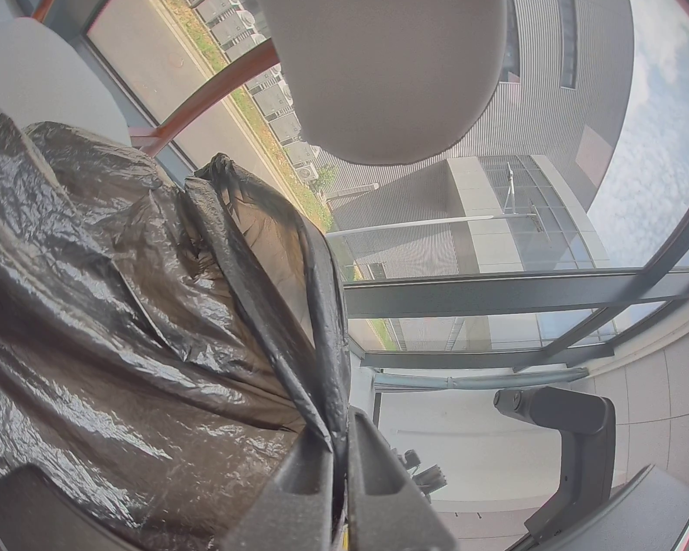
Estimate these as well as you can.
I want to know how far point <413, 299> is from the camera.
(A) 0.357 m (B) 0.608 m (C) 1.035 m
(C)

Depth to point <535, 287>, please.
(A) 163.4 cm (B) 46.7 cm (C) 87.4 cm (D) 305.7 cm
(C)

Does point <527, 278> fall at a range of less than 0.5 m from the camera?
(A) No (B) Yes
(A)

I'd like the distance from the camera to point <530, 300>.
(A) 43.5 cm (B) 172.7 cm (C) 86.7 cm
(C)

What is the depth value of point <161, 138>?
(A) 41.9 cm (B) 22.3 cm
(B)

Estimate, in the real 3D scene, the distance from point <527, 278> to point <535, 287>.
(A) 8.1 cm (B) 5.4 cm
(B)

